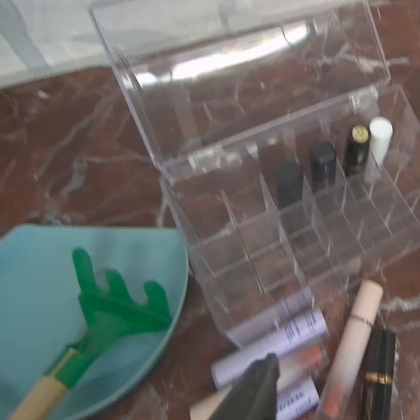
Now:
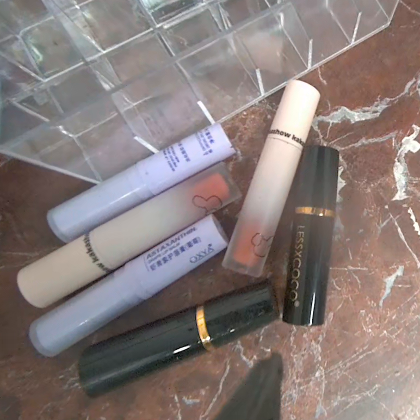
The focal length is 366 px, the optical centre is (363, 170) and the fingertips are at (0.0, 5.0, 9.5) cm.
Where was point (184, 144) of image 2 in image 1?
[297, 323]
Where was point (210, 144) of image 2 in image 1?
[313, 324]
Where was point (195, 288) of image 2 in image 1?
out of view
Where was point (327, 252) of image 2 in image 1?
[387, 412]
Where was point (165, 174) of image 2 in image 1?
[285, 344]
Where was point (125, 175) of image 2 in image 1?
[260, 343]
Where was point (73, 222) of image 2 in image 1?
[224, 374]
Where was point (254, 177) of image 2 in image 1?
[339, 349]
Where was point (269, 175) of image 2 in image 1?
[348, 349]
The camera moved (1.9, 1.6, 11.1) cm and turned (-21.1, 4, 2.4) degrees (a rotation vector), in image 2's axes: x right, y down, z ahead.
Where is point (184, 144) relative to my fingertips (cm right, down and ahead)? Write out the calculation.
Same point in image 1: (297, 323)
Lens distortion: small
Corrected for the turn = (297, 323) rotated by (21.1, -4, -2.4) degrees = (280, 184)
Parallax in x = 280 - 184 = 96 px
Pixels from centre = 280 - 363 = -83 px
Depth = (focal length * move right - pixels from centre * move ahead) / parallax = (366 * 1.9 - (-83) * 11.1) / 96 = (695.4 - (-921.3)) / 96 = 1616.7 / 96 = 16.8 cm
Right of the camera = (x - centre x) * depth / focal length = (184 - 363) * 16.8 / 366 = -8.2 cm
Down from the camera = (y - centre y) * depth / focal length = (144 - 170) * 16.8 / 366 = -1.2 cm
Offset = (right, down, depth) - fingertips = (-8.2, -1.2, 16.8) - (0.0, 5.0, 9.5) = (-8.2, -6.2, 7.3) cm
Is that point where the fingertips would close? no
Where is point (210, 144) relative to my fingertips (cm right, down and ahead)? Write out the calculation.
Same point in image 1: (313, 324)
Lens distortion: small
Corrected for the turn = (313, 324) rotated by (21.1, -4, -2.4) degrees = (295, 184)
Parallax in x = 295 - 210 = 85 px
Pixels from centre = 295 - 363 = -68 px
Depth = (focal length * move right - pixels from centre * move ahead) / parallax = (366 * 1.9 - (-68) * 11.1) / 85 = (695.4 - (-754.8)) / 85 = 1450.2 / 85 = 17.1 cm
Right of the camera = (x - centre x) * depth / focal length = (210 - 363) * 17.1 / 366 = -7.1 cm
Down from the camera = (y - centre y) * depth / focal length = (144 - 170) * 17.1 / 366 = -1.2 cm
Offset = (right, down, depth) - fingertips = (-7.1, -1.2, 17.1) - (0.0, 5.0, 9.5) = (-7.1, -6.2, 7.6) cm
Is that point where the fingertips would close? no
